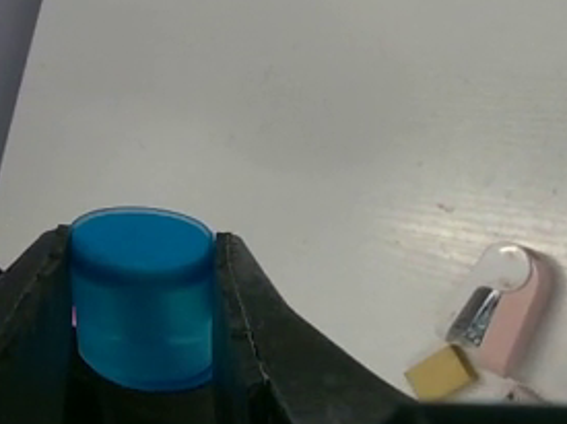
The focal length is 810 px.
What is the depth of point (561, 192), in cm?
42.5
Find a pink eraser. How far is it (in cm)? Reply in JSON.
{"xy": [518, 311], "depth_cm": 40.5}
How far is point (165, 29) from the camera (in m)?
0.649
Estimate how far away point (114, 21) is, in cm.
69.4
